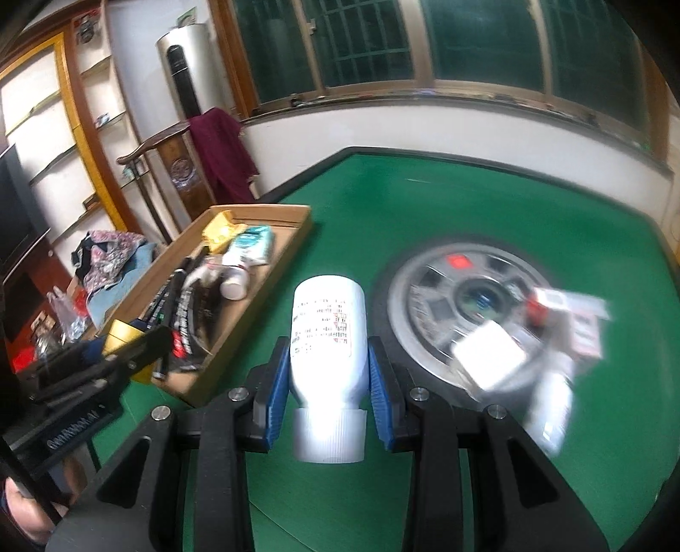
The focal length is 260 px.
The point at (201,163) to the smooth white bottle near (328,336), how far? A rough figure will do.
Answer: About 108 centimetres apart.
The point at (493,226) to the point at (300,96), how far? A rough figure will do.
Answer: About 153 centimetres apart.
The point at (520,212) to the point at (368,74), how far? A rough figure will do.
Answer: About 134 centimetres apart.
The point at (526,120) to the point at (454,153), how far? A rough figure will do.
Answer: About 41 centimetres apart.
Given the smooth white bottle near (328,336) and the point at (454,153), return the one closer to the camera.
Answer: The smooth white bottle near (328,336) sits closer.
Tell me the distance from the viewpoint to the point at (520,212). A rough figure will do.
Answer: Looks like 33 centimetres.
